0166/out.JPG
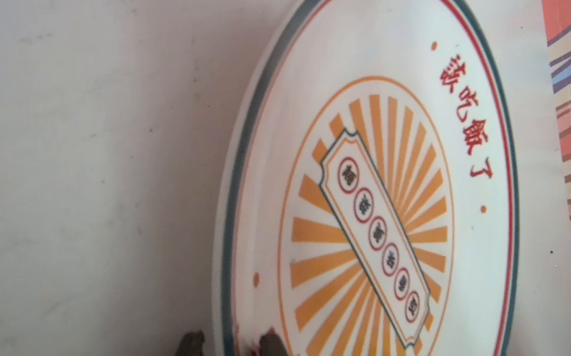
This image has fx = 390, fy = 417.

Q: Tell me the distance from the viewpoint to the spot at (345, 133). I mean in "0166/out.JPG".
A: 13.1 cm
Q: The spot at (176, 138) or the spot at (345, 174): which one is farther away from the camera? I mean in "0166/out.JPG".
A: the spot at (345, 174)
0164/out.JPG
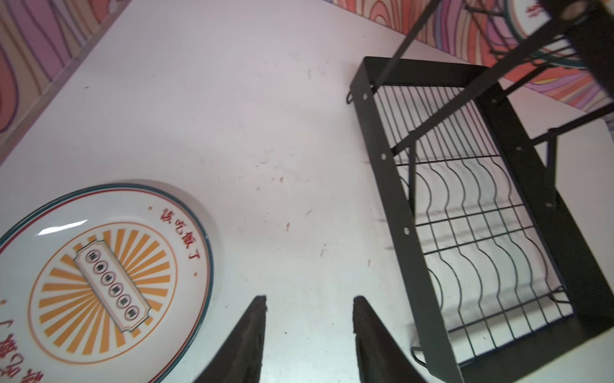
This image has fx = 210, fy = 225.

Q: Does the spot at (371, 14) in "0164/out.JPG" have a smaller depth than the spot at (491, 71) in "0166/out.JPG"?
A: no
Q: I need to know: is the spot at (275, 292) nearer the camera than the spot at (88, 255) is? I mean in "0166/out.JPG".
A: no
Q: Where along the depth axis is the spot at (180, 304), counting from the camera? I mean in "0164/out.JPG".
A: 22.8 cm
